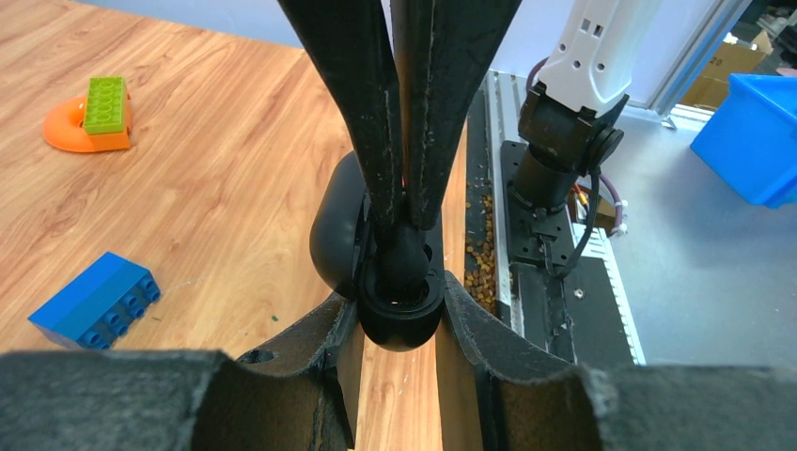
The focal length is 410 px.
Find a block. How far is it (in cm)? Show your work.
Position in the image: (84, 318)
Opposite edges: (75, 279), (122, 334)
Apparent size = sqrt((122 - 75)^2 + (334 - 279)^2) = 72 px
Physical size: about 5.1 cm
Depth = focal length * physical size / apparent size = 410 * 5.1 / 72 = 29.0 cm
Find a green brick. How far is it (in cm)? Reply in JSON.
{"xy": [103, 121], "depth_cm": 40.3}
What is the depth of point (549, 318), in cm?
37.0
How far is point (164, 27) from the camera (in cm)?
61.2
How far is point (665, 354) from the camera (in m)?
0.360
